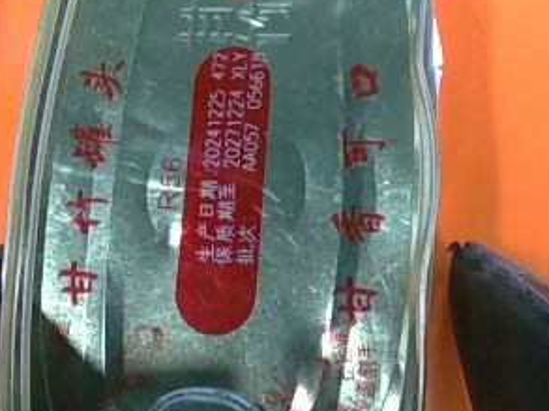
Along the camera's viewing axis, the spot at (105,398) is 11.9 centimeters out.
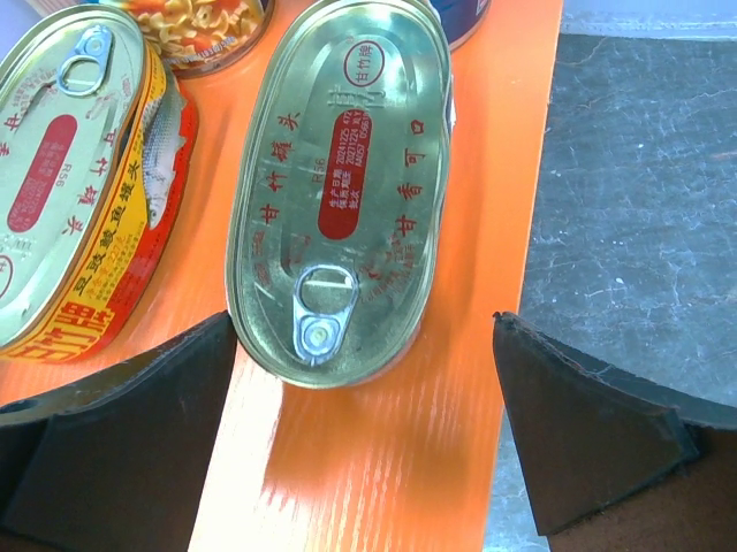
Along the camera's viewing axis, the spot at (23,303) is 15.4 centimeters out.
